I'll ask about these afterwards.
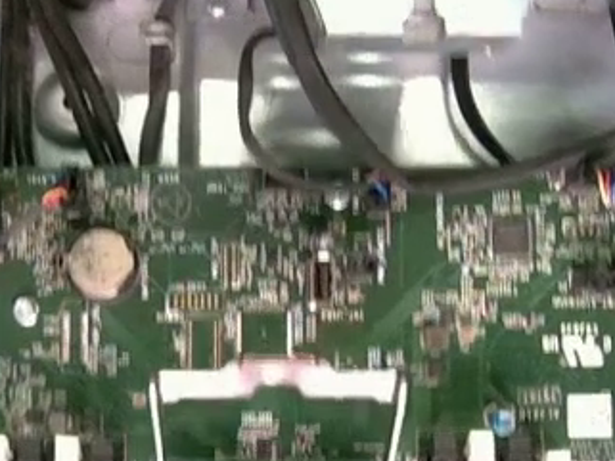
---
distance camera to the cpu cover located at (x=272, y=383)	8.8 inches.
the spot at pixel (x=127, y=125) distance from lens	9.7 inches.
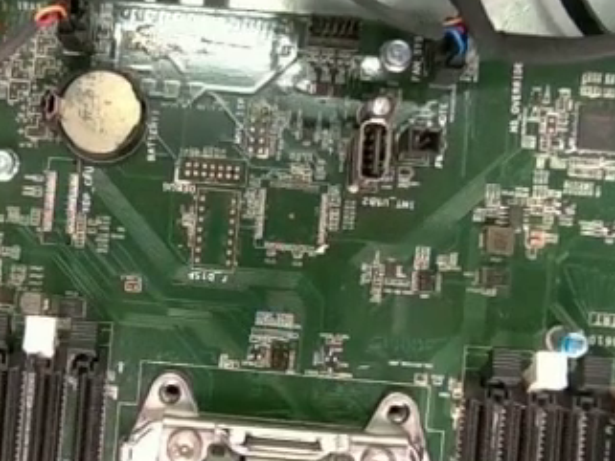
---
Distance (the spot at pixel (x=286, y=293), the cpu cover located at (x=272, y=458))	1.6 inches.
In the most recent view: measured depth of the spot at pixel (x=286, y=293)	7.3 inches.
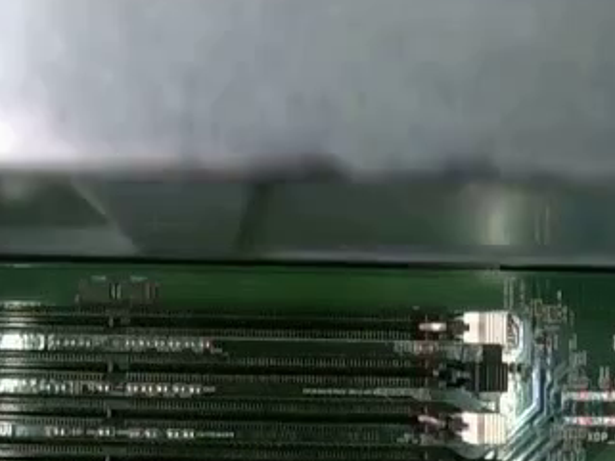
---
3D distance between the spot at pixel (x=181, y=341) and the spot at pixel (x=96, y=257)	1.1 inches.
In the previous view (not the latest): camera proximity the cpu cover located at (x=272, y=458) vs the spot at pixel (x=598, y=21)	The cpu cover located at (x=272, y=458).
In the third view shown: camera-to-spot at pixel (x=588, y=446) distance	7.0 inches.
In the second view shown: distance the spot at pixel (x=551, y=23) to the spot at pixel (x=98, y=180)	5.0 inches.
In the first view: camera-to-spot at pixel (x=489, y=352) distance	9.1 inches.
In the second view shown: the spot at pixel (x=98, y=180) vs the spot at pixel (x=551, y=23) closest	The spot at pixel (x=98, y=180).
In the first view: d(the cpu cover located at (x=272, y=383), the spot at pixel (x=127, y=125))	3.8 inches.
